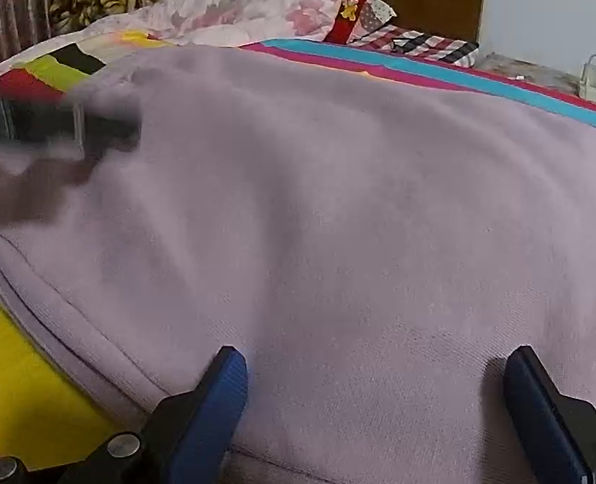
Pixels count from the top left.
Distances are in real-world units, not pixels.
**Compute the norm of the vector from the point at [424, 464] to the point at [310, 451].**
25mm

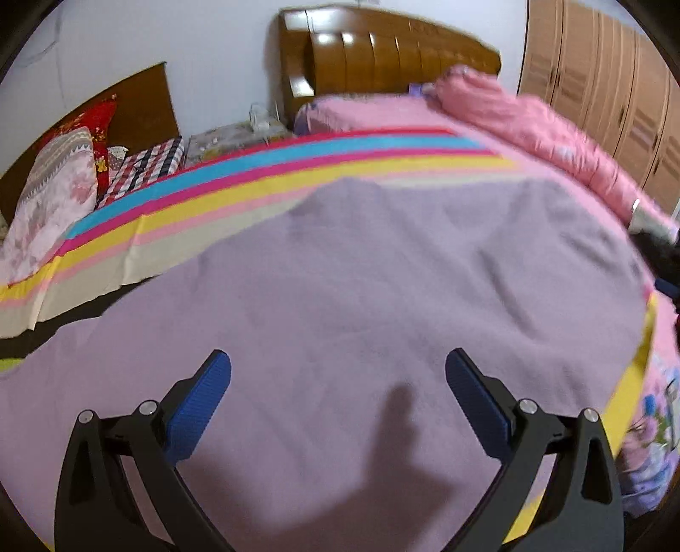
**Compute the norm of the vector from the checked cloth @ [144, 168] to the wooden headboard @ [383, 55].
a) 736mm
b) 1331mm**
b)

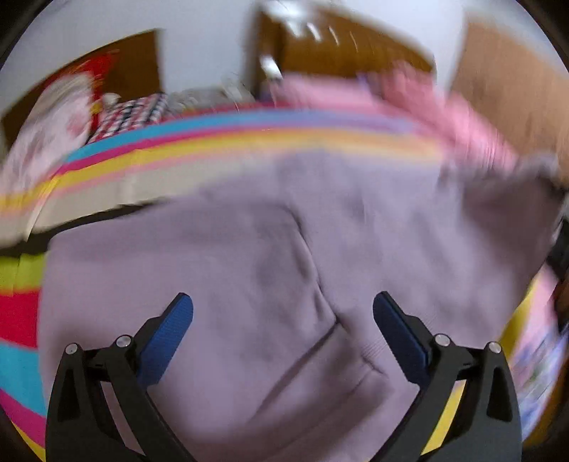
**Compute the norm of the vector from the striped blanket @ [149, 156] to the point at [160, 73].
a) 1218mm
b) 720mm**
a)

